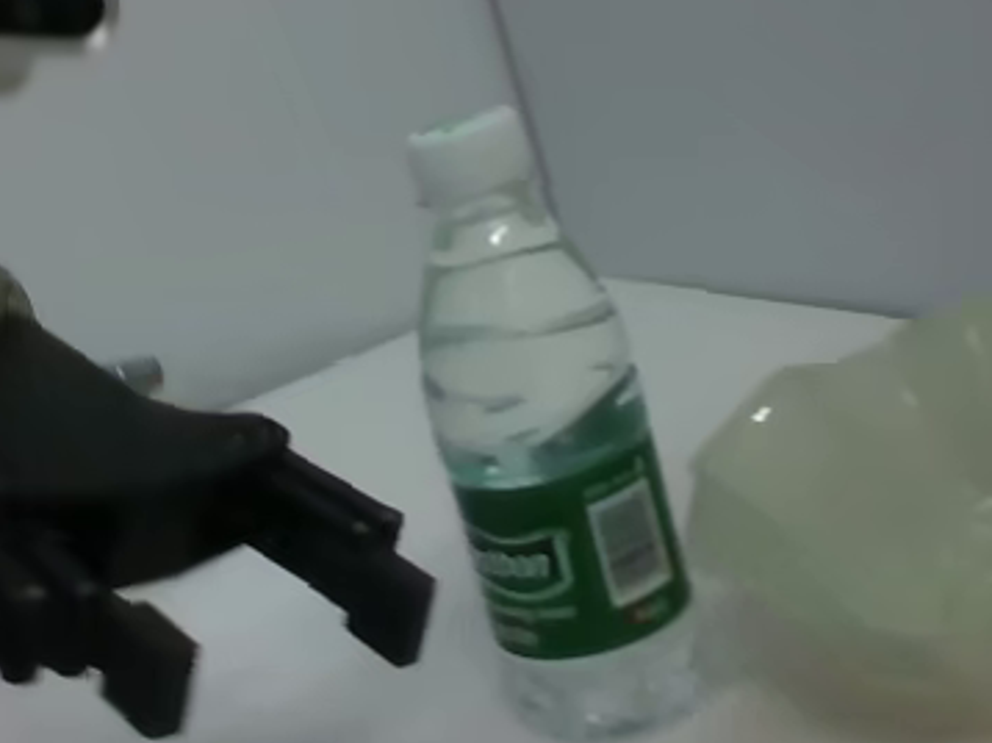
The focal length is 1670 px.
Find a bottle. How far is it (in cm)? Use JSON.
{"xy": [552, 456], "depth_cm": 44.9}
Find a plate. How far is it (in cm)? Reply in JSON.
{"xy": [910, 544], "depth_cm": 51.9}
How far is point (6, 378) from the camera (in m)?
0.377
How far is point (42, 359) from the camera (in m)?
0.387
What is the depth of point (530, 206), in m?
0.457
